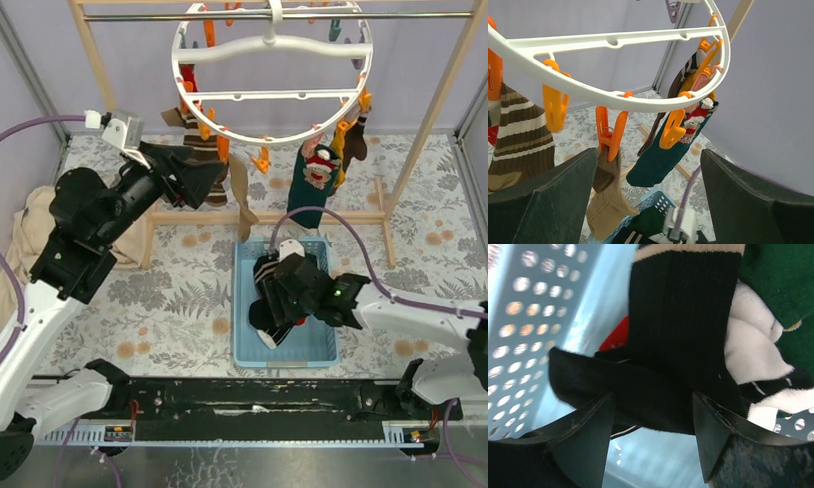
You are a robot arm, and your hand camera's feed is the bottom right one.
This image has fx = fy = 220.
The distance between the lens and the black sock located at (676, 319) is 12.5 cm.
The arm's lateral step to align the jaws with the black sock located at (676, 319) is 1.3 cm to the right.
